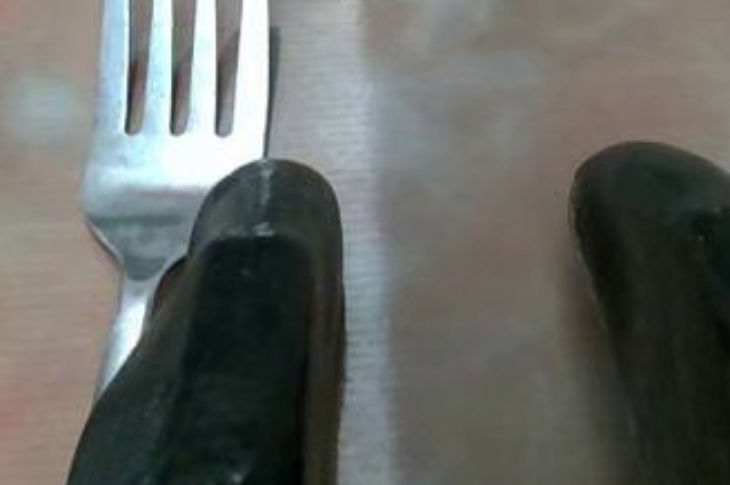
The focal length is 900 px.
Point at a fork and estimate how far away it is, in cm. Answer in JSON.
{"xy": [150, 172], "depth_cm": 11.5}
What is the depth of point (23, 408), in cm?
9.9
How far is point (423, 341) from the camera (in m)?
0.10
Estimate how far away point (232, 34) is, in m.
0.13
